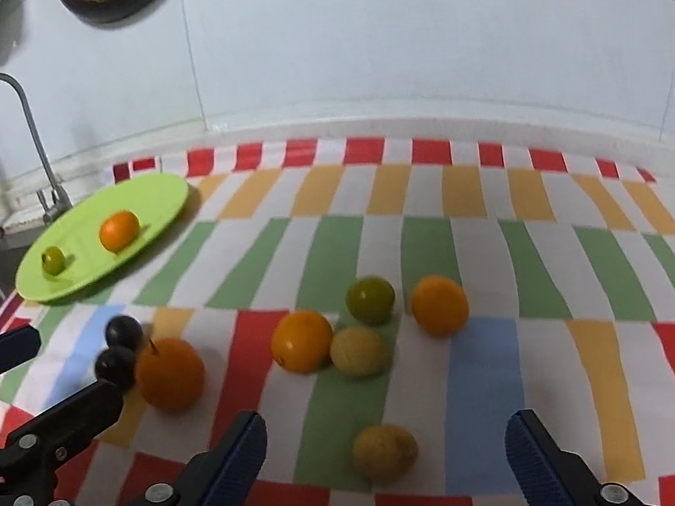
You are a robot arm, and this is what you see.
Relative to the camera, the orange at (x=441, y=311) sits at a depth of 8 inches.
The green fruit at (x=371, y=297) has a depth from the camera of 9 inches.
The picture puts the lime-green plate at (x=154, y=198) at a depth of 14 inches.
